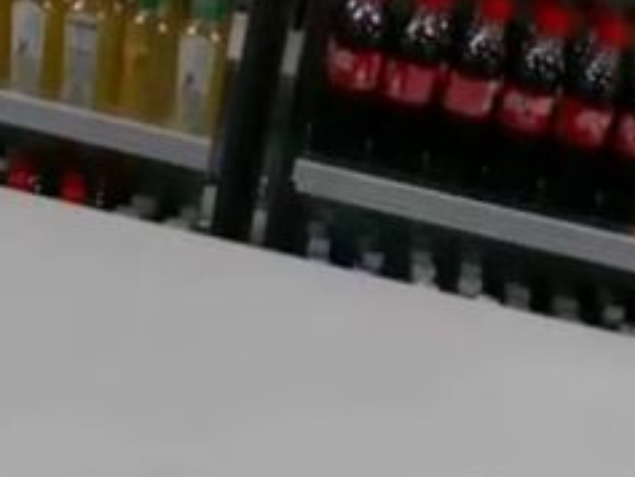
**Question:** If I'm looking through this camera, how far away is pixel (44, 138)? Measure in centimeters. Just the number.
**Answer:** 129.5

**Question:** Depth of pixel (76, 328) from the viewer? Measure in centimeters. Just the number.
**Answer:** 48.0

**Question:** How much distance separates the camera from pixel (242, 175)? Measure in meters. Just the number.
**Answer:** 1.039

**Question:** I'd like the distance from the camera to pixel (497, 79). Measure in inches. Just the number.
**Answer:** 43.4

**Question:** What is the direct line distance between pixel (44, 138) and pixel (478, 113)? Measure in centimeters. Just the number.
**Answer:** 62.2

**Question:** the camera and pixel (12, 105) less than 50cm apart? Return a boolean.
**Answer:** false

